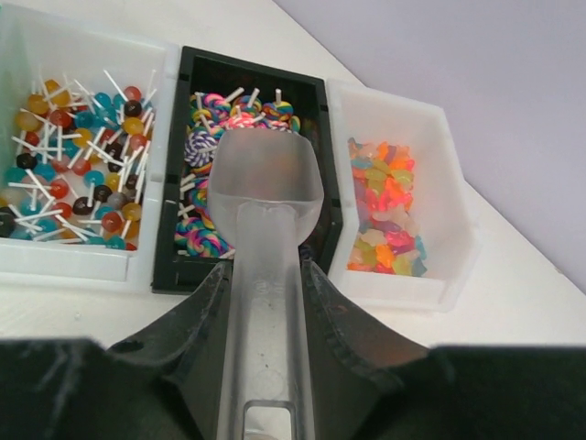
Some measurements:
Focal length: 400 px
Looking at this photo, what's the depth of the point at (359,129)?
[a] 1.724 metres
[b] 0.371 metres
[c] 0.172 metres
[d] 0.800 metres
[b]
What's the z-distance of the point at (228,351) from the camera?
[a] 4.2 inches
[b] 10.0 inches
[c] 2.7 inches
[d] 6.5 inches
[a]
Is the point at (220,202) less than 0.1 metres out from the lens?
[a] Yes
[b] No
[b]
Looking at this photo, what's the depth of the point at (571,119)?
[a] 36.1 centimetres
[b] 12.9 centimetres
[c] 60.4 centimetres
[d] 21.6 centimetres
[a]
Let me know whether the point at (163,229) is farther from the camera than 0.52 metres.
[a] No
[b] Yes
[a]
